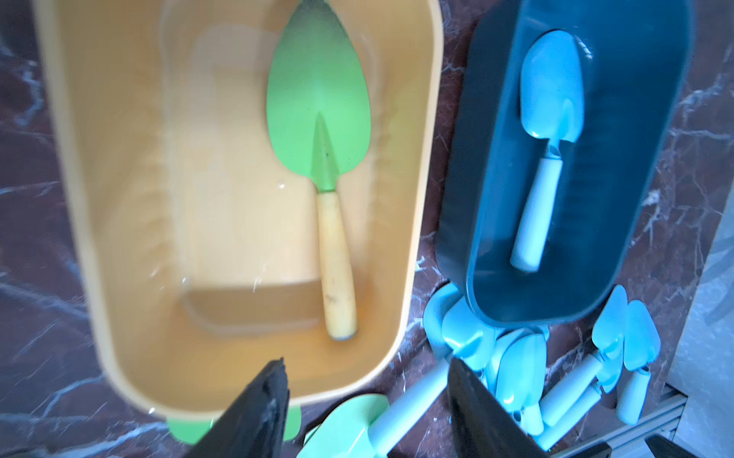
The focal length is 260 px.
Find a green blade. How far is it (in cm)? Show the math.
Location: (319, 123)
Edge pixels: (267, 95), (368, 95)
Size in pixels = 368 - 267 = 101 px
True size ≈ 6.7 cm
Depth = focal length * true size / size in pixels = 260 * 6.7 / 101 = 17.2 cm
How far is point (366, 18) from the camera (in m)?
0.168
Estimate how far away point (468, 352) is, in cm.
25.2
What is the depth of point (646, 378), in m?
0.374
